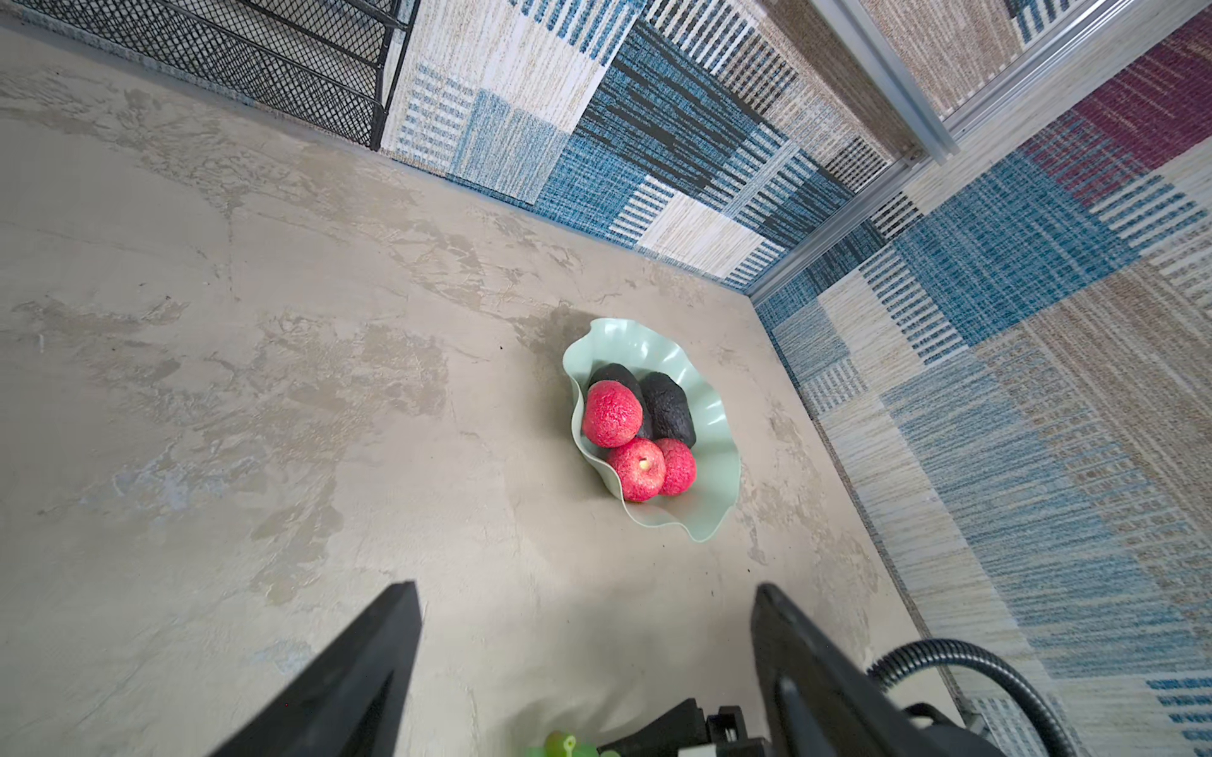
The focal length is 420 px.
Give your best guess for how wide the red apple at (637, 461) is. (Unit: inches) 1.8 inches, roughly.
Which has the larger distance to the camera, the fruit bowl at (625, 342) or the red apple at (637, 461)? the fruit bowl
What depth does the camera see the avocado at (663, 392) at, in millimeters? The camera is 478 millimeters from the avocado at (663, 392).
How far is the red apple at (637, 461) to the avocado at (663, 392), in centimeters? Straight line: 10.8 centimeters.
